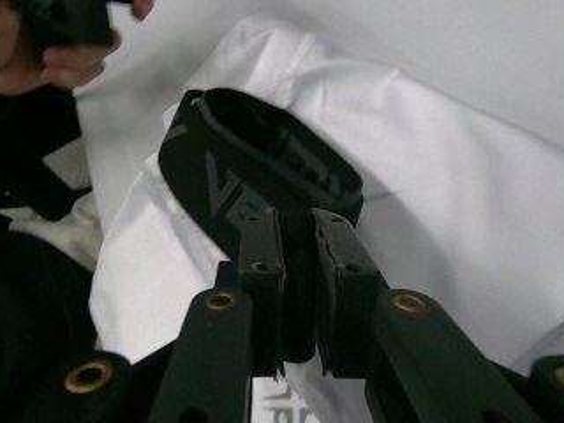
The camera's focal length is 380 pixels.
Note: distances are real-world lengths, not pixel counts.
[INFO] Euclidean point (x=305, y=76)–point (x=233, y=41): 5.0cm
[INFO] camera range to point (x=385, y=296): 7.1cm
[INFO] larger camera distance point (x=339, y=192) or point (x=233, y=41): Point (x=233, y=41)
